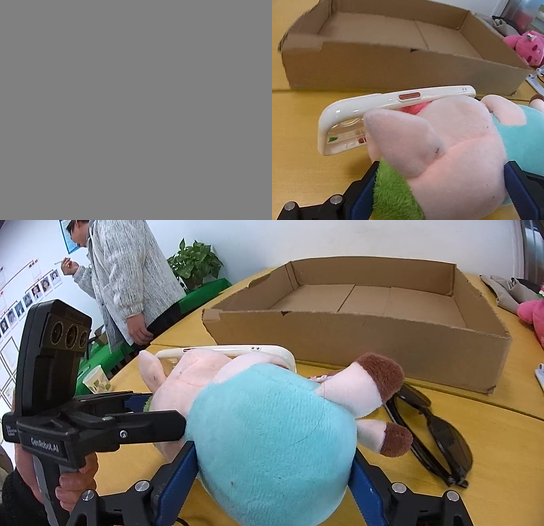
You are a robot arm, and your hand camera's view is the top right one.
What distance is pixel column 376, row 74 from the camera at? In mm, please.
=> 226 mm.
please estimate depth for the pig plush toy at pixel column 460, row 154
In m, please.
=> 0.096 m.
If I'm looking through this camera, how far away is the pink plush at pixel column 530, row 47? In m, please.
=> 0.518 m.
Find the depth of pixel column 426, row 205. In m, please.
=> 0.089 m.
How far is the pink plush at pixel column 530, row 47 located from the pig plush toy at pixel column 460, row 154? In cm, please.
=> 64.8 cm.
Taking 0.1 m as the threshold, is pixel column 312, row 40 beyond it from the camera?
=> Yes.
